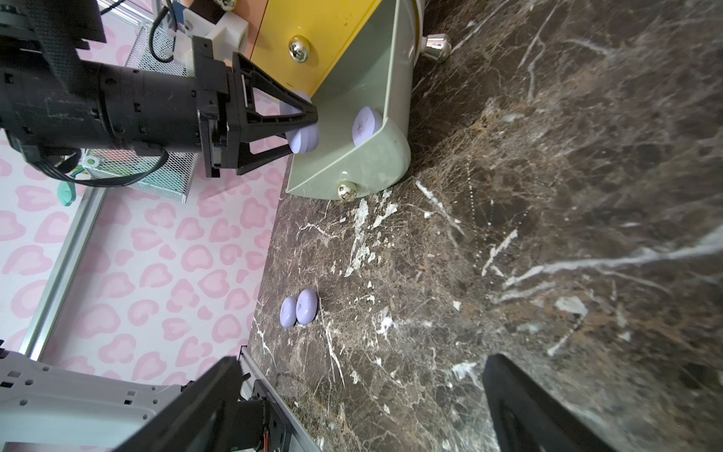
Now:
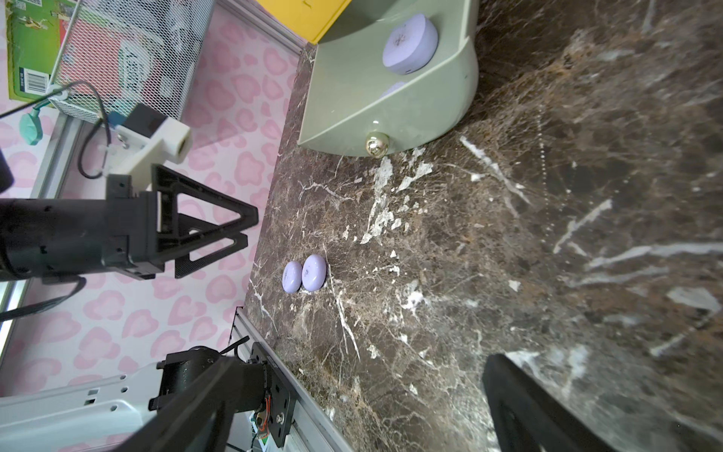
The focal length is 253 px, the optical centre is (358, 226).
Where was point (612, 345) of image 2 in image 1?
[523, 350]
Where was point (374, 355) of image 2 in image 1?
[356, 380]
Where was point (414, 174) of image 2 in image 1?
[384, 213]
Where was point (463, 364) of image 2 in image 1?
[423, 379]
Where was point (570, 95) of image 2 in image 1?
[487, 147]
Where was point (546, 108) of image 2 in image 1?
[472, 158]
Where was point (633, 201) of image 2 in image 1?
[530, 230]
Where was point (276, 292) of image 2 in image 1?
[276, 328]
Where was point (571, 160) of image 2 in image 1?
[489, 198]
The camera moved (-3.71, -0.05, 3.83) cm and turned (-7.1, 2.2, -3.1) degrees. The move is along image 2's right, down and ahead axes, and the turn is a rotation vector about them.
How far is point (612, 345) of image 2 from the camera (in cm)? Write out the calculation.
Same point in image 1: (523, 350)
Lens distortion: small, but non-square pixels can throw off triangulation
Estimated depth ≈ 12.8 cm
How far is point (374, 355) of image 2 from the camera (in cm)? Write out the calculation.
Same point in image 1: (356, 380)
Lens distortion: small, but non-square pixels can throw off triangulation
Estimated depth ≈ 25.7 cm
